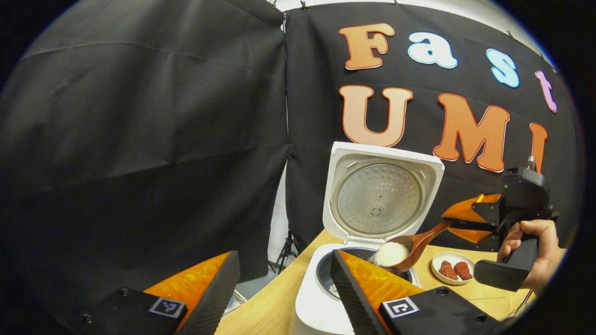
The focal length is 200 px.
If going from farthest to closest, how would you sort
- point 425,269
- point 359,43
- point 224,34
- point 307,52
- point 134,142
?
point 307,52, point 359,43, point 224,34, point 425,269, point 134,142

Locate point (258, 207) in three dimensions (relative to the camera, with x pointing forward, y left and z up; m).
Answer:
(0.924, 0.186, -0.219)

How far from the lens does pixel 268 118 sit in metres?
0.912

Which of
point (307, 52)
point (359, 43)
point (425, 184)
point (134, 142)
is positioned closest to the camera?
point (425, 184)

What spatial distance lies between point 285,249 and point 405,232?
979mm

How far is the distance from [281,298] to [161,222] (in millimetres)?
436

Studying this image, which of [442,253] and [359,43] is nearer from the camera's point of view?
[442,253]

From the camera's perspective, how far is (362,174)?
0.385 m

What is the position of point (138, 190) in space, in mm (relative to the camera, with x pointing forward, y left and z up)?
(421, 437, -69)

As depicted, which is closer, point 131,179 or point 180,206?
point 131,179

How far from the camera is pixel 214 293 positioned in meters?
0.083

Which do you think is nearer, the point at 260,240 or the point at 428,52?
the point at 428,52

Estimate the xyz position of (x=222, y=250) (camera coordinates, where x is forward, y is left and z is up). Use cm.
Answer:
(74.4, 31.7, -40.3)

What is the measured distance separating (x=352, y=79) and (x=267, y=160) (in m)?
0.603

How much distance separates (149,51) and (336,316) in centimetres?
78.7

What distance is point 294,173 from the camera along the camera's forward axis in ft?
3.603

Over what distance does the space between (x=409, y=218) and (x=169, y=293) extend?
0.446m

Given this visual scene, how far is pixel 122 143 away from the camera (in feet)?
1.196

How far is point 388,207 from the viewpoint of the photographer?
0.393m

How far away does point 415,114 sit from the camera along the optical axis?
71.0cm

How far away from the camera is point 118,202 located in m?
0.370

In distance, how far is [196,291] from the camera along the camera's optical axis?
0.253 ft

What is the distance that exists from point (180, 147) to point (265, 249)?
2.622ft
